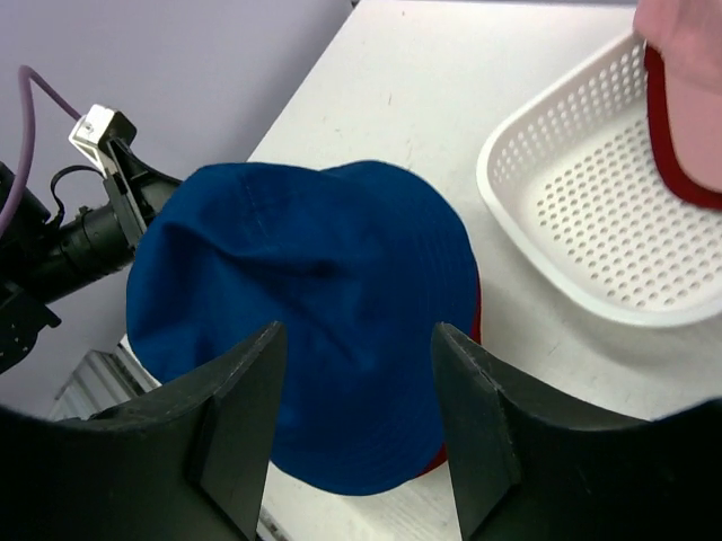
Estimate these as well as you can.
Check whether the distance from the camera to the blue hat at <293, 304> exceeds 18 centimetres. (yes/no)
Yes.
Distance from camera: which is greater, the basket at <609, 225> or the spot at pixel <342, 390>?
The basket at <609, 225>.
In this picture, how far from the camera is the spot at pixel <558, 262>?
42.6 centimetres.
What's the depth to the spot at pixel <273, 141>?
71.3 centimetres.
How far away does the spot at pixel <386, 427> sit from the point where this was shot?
26.9 centimetres.
